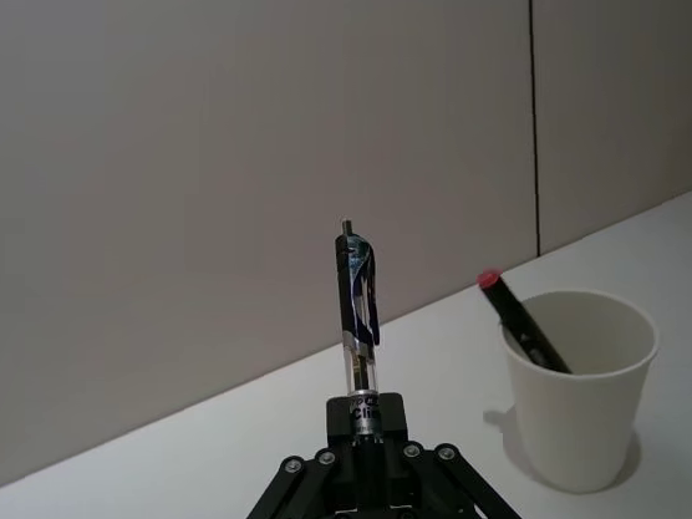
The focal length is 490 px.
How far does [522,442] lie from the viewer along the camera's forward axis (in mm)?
368

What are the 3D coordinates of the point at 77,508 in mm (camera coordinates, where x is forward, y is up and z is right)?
(383, -194, -209)

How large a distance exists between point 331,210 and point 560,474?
275mm

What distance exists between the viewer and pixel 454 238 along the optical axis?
1.727 ft

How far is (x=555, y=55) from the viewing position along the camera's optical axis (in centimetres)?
48.8

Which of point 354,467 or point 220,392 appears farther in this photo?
point 220,392

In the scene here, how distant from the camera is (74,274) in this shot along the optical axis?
38.0cm

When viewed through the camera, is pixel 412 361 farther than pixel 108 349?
Yes

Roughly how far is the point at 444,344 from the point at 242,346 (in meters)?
0.20

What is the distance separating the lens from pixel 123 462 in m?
0.42

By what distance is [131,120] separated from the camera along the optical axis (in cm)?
35.7

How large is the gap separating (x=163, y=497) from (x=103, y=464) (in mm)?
76

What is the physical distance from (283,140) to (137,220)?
0.441 ft

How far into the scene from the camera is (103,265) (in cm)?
38.8

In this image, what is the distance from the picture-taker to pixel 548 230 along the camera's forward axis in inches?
22.76

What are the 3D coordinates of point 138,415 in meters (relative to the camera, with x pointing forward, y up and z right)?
(0.448, -0.142, -0.189)

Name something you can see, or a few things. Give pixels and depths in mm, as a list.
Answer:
- blue click pen (356, 303): 186 mm
- pen holder (580, 392): 266 mm

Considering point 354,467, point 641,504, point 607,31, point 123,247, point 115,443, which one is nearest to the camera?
point 354,467
